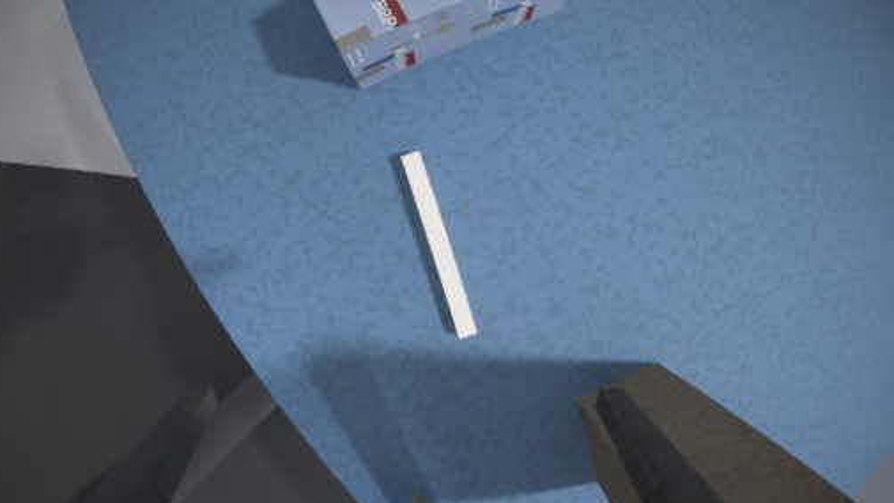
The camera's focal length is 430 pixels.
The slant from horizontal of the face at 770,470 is 90 degrees.
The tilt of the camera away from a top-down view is 3 degrees.
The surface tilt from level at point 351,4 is 0 degrees.
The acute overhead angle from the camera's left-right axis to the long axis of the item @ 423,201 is 72 degrees.
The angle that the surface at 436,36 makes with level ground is 90 degrees.
